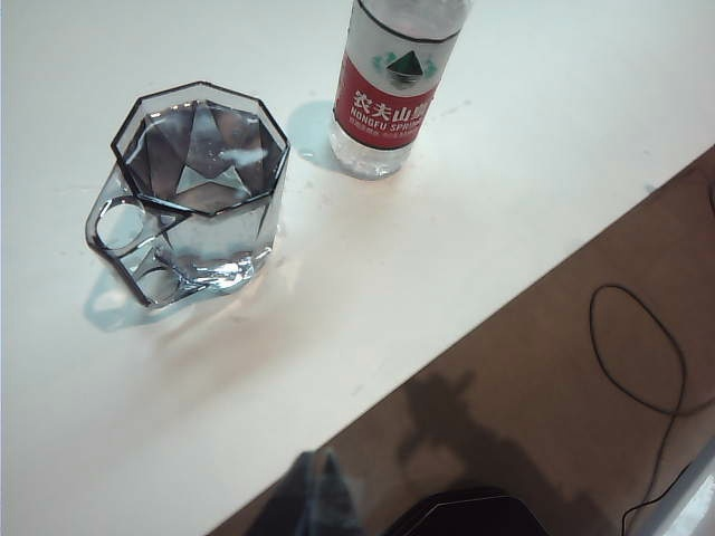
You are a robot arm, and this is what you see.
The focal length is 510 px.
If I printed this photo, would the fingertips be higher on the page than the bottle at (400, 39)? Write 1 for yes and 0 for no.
0.
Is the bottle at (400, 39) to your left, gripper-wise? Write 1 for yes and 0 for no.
0
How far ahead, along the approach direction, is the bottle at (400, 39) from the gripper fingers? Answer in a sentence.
In the gripper's forward direction, the gap from the tips to the bottle at (400, 39) measures 24.6 centimeters.
